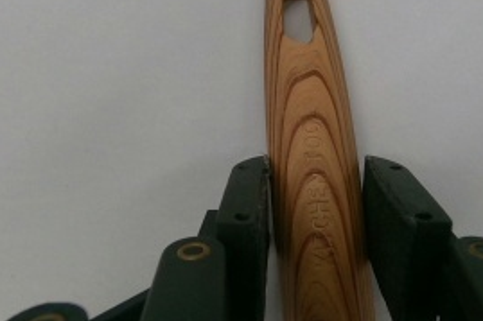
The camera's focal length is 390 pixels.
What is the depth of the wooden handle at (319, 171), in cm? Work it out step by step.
True span ≈ 2.0 cm
Edge pixels: (273, 176), (357, 168)
Apparent span = √((357 − 273)² + (176 − 168)²) = 84 px
Depth = focal length × true span ÷ apparent span = 390 × 2.0 ÷ 84 = 9.3 cm
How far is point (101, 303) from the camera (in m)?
0.110
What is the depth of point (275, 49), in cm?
9.5
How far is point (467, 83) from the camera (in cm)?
11.0
